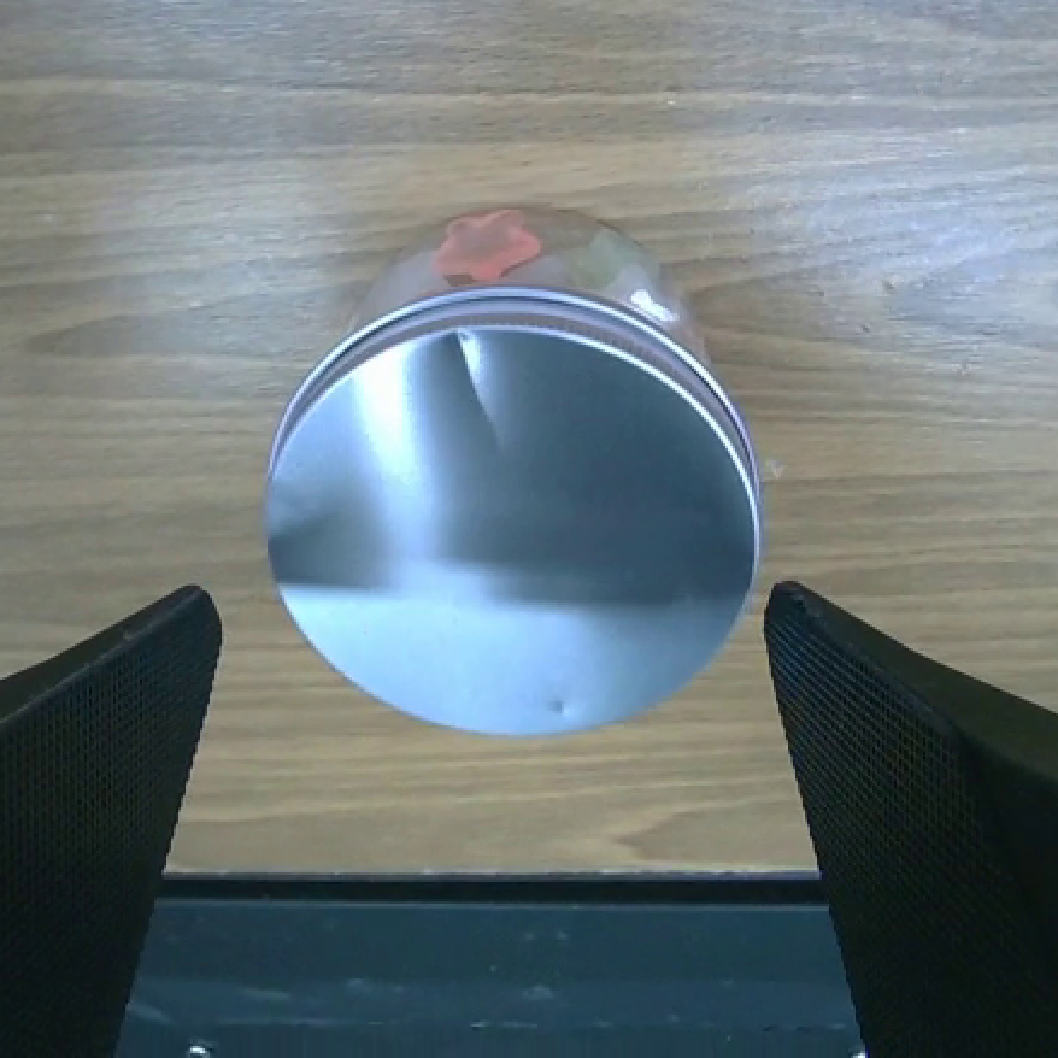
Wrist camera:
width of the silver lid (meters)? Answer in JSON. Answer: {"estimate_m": 0.079}
